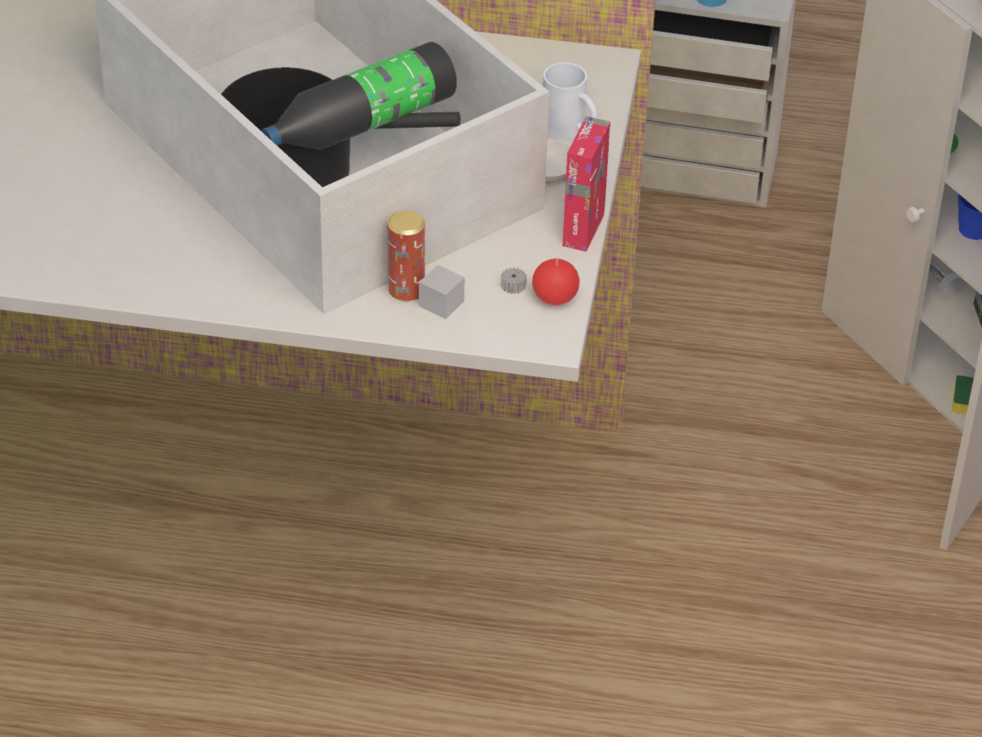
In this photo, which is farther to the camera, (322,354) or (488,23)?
(322,354)

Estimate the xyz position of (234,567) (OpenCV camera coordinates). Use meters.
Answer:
(-0.456, 0.353, 4.665)

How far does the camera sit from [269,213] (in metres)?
3.758

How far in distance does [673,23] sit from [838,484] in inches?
40.17

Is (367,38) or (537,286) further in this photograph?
(367,38)

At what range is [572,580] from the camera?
4660 mm

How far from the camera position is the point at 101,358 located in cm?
501.6

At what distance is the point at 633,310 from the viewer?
16.990 feet

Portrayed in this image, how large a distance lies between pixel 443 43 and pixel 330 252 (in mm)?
447

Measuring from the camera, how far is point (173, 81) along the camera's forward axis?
3841mm

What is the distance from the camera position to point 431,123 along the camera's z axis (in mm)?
3860

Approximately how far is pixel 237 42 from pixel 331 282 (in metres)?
0.629

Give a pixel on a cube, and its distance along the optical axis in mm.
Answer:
(441, 291), 3720 mm

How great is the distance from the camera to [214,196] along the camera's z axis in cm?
389.4

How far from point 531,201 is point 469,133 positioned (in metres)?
0.219

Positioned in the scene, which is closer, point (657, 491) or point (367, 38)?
point (367, 38)

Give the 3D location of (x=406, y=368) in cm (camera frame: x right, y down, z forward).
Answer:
(-15.8, 0.1, 490.6)

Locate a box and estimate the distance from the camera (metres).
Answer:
(586,183), 3.773 metres

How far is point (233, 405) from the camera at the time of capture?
16.278 feet
